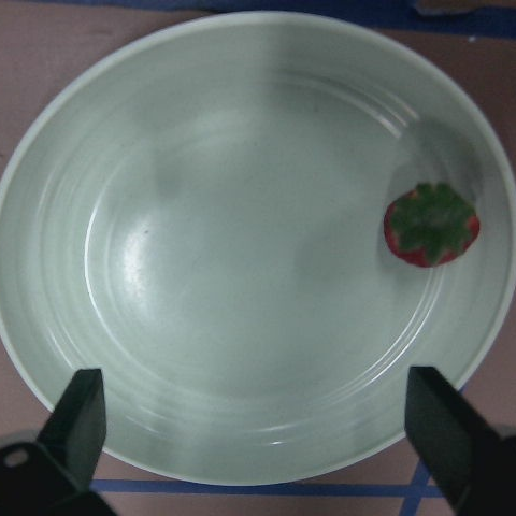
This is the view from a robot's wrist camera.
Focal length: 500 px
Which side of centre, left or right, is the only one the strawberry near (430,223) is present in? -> right
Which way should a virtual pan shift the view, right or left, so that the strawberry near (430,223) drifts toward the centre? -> right
